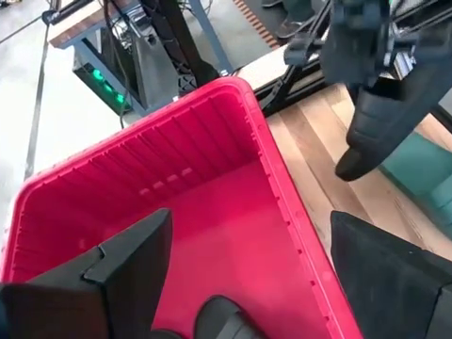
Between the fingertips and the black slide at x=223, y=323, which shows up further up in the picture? The fingertips.
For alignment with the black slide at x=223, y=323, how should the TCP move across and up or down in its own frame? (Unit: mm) Left: 19 mm, down: 296 mm.
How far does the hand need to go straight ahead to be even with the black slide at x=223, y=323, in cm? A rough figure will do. 24 cm.
